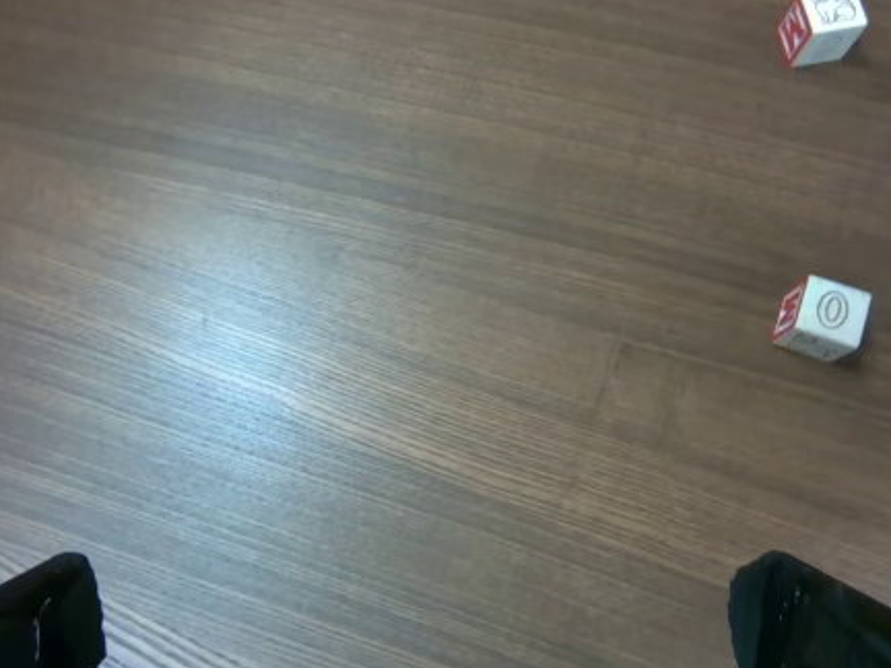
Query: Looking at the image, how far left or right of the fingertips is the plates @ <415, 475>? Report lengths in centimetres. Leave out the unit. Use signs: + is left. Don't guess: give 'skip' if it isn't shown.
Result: skip
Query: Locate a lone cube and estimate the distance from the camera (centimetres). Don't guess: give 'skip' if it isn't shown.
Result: <830, 316>, 33.1 cm
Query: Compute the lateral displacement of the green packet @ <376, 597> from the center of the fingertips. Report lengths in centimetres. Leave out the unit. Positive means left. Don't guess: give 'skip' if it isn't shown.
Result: skip
